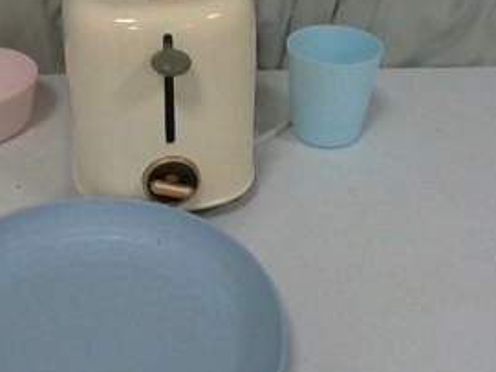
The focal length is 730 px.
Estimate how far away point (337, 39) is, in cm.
62.6
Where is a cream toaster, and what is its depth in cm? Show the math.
Pixel: (161, 55)
Endpoints: (66, 65), (255, 65)
Span in the image = 255 - 66 = 189 px
Real span: about 12.6 cm
Distance = focal length * real span / span in the image = 730 * 12.6 / 189 = 48.7 cm
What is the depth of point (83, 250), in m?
0.491
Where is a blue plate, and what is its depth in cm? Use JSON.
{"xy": [108, 358], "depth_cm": 41.2}
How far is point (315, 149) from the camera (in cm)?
60.5
